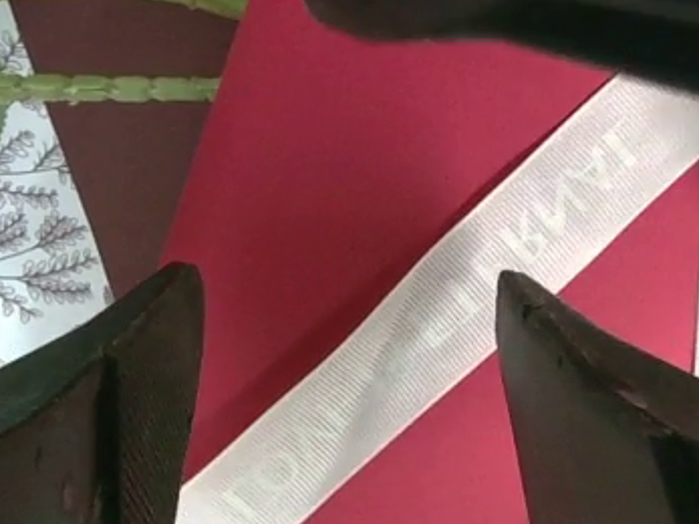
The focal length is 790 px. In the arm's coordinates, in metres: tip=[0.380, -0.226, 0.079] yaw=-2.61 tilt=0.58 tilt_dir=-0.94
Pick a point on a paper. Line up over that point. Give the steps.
Paper: pixel (369, 123)
Going straight down, the gripper lands at: (352, 255)
Error right in the picture ≈ 0.003 m
Error up in the picture ≈ 0.027 m
Picture right, in the arm's axes = (cos(yaw), sin(yaw)) = (cos(-2.61), sin(-2.61)) = (-0.862, -0.507)
Picture up, in the arm's axes = (-sin(yaw), cos(yaw)) = (0.507, -0.862)
Move = error right * picture right + error up * picture up = 0.003 * (-0.862, -0.507) + 0.027 * (0.507, -0.862) = (0.011, -0.025) m
Goal = tip + move = (0.380, -0.226) + (0.011, -0.025) = (0.391, -0.251) m
Length of the move = sqrt(0.011^2 + (-0.025)^2) = 0.027 m
Lined up before moving (within 0.02 m)? 0.027 >= 0.02, so no
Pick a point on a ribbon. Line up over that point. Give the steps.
Ribbon: pixel (512, 244)
Going straight down, the gripper lands at: (352, 255)
Error right in the picture ≈ 0.033 m
Error up in the picture ≈ 0.003 m
Picture right, in the arm's axes = (cos(yaw), sin(yaw)) = (cos(-2.61), sin(-2.61)) = (-0.862, -0.507)
Picture up, in the arm's axes = (-sin(yaw), cos(yaw)) = (0.507, -0.862)
Move = error right * picture right + error up * picture up = 0.033 * (-0.862, -0.507) + 0.003 * (0.507, -0.862) = (-0.027, -0.019) m
Goal = tip + move = (0.380, -0.226) + (-0.027, -0.019) = (0.353, -0.245) m
Length of the move = sqrt((-0.027)^2 + (-0.019)^2) = 0.033 m
Lined up before moving (within 0.02 m)? 0.033 >= 0.02, so no
